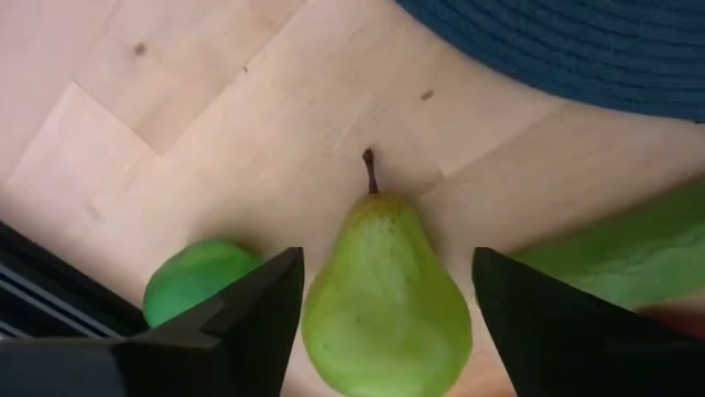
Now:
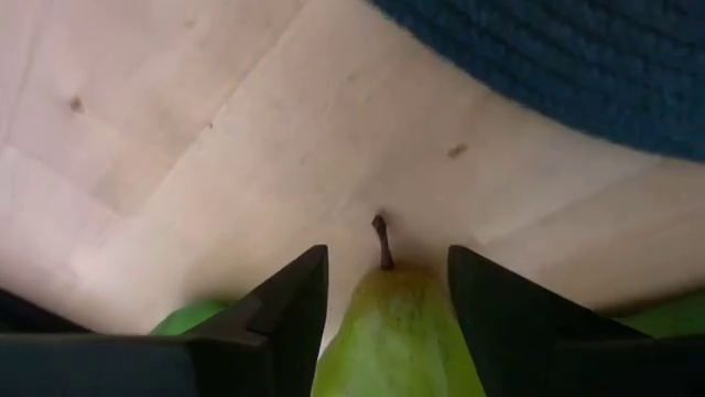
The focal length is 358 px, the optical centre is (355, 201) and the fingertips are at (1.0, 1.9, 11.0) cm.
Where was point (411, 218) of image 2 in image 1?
[392, 151]
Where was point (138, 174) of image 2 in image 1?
[178, 112]
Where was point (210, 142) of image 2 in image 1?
[242, 84]
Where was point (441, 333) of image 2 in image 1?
[416, 250]
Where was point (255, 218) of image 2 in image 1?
[268, 154]
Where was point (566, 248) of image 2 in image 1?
[507, 180]
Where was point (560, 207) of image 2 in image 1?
[499, 143]
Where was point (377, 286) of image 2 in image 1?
[366, 209]
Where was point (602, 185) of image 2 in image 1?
[527, 124]
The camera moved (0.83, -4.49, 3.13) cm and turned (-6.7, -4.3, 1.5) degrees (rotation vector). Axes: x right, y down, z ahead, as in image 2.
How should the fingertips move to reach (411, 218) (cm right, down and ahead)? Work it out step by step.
Match in image 1: (392, 151)
Lens distortion: small
Corrected for the turn = (392, 151) rotated by (6.7, 4.3, -1.5) degrees = (419, 105)
Parallax in y = 105 − 218 = -113 px
Pixels from centre = 105 − 201 = -96 px
Depth = (focal length × move down − pixels from centre × move ahead) / parallax = (358 × (-4.49) − (-96) × 3.13) / (-113) = (-1607.42 − (-300.48)) / (-113) = -1306.94 / (-113) = 11.6 cm
Right of the camera = (x − centre x) × depth / focal length = (411 − 355) × 11.6 / 358 = 1.8 cm
Down from the camera = (y − centre y) × depth / focal length = (218 − 201) × 11.6 / 358 = 0.6 cm
Offset = (right, down, depth) − fingertips = (1.8, 0.6, 11.6) − (1.0, 1.9, 11.0) = (0.8, -1.3, 0.6) cm
Is that point where the fingertips would close? maybe
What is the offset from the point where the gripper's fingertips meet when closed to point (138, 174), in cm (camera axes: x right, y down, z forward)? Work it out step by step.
Match in image 1: (178, 112)
Lens distortion: small
Corrected for the turn = (178, 112) rotated by (6.7, 4.3, -1.5) degrees = (202, 74)
Parallax in y = 74 − 174 = -100 px
Pixels from centre = 74 − 201 = -127 px
Depth = (focal length × move down − pixels from centre × move ahead) / parallax = (358 × (-4.49) − (-127) × 3.13) / (-100) = (-1607.42 − (-397.51)) / (-100) = -1209.91 / (-100) = 12.1 cm
Right of the camera = (x − centre x) × depth / focal length = (138 − 355) × 12.1 / 358 = -7.3 cm
Down from the camera = (y − centre y) × depth / focal length = (174 − 201) × 12.1 / 358 = -0.9 cm
Offset = (right, down, depth) − fingertips = (-7.3, -0.9, 12.1) − (1.0, 1.9, 11.0) = (-8.3, -2.8, 1.1) cm
Is that point where the fingertips would close? no
